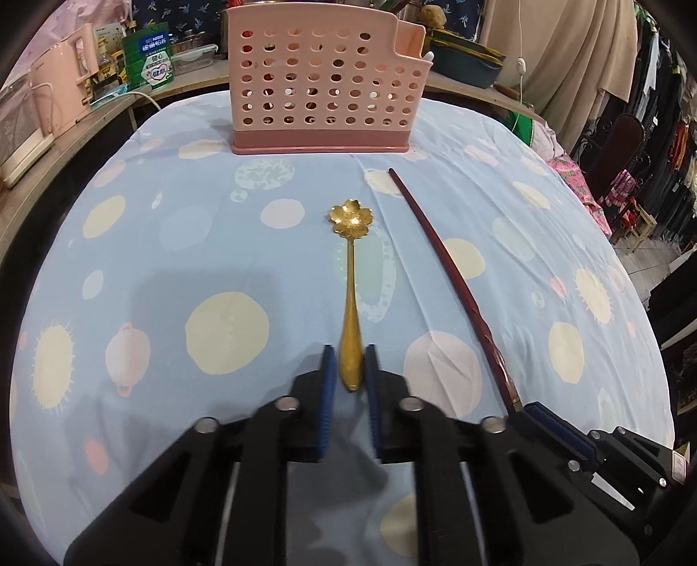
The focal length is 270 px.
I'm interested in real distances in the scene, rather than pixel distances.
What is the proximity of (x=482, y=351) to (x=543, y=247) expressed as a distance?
137 mm

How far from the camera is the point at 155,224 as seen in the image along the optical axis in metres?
0.158

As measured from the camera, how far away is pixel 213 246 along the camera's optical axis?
0.505 ft

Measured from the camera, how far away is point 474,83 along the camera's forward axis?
0.553 m

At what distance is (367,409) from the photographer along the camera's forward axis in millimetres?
114

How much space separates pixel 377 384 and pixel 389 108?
241 mm

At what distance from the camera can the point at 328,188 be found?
0.197m

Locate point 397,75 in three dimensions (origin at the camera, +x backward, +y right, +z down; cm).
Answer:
(-18.4, 4.3, -18.5)

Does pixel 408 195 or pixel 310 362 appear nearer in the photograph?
pixel 310 362

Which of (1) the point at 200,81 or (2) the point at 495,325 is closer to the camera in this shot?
(2) the point at 495,325

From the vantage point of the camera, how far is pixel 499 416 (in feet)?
0.375

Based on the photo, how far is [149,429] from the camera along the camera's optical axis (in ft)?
0.290

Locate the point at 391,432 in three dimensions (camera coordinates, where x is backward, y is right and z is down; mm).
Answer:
(-70, 13, 45)

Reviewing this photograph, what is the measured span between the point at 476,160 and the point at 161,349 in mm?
348

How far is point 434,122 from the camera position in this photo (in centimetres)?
32.9

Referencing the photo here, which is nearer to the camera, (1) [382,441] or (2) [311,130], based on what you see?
(1) [382,441]

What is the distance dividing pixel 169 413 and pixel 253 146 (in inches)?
8.91
